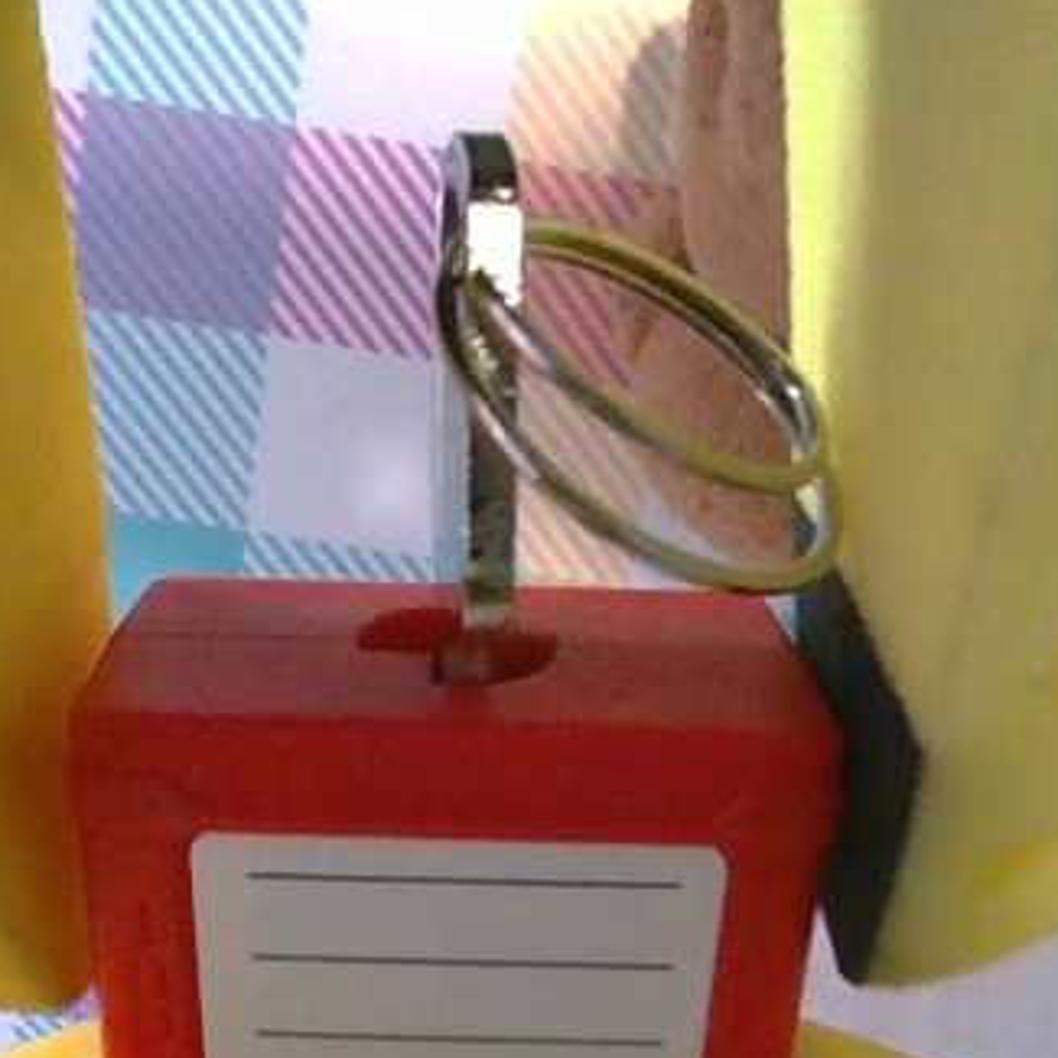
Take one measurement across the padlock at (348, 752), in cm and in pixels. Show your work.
Actual size ≈ 3.7 cm
Endpoints: (76, 739), (837, 777)
Apparent size = √((837 − 76)² + (777 − 739)²) = 762 px
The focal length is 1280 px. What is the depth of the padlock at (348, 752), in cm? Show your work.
Distance = focal length × actual size / apparent size = 1280 × 3.7 / 762 = 6.2 cm
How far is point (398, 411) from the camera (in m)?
0.564
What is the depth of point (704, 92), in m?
0.388
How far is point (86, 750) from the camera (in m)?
0.061
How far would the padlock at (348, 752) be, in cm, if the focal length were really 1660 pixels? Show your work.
Distance = focal length × actual size / apparent size = 1660 × 3.7 / 762 = 8.1 cm
